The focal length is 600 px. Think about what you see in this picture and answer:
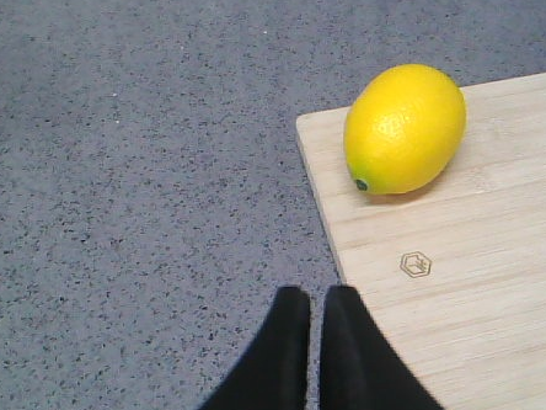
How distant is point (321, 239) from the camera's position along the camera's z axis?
374 millimetres

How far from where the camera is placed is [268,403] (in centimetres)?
7.6

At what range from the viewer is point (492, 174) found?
37.3 centimetres

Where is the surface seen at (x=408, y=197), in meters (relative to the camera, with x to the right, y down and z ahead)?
(0.083, -0.004, 0.366)

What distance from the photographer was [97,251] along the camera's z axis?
380 millimetres

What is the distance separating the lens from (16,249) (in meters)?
0.39

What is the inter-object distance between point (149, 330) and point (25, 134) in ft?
0.65

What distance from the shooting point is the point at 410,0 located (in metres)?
0.54

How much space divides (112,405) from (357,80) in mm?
288

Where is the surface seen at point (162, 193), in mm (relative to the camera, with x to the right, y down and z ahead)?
(-72, -8, 407)

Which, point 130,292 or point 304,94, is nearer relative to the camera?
point 130,292

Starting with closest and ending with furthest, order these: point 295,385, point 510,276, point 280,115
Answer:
point 295,385, point 510,276, point 280,115

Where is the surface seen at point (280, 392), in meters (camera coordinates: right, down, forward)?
(0.001, 0.023, 0.079)

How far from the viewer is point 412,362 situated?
300 mm

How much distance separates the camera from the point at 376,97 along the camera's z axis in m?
0.34

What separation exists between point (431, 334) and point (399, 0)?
346 mm

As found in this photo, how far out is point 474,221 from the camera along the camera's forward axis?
0.35 meters

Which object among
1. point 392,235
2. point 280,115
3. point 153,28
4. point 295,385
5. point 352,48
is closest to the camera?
point 295,385

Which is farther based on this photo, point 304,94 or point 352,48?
point 352,48

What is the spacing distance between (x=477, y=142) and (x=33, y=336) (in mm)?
290

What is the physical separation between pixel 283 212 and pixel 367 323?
0.959 feet

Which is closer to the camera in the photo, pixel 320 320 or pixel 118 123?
pixel 320 320
